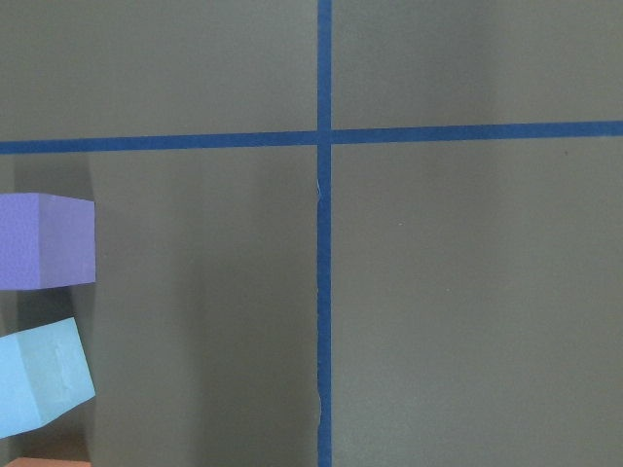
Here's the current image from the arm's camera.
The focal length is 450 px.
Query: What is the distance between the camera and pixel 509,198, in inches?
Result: 12.2 in
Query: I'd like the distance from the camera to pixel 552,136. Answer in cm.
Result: 30.7 cm
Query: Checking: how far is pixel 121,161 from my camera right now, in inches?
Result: 13.4 in
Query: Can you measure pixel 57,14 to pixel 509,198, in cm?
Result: 36.5 cm
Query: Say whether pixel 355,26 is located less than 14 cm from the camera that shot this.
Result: No
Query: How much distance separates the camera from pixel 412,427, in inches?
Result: 12.4 in
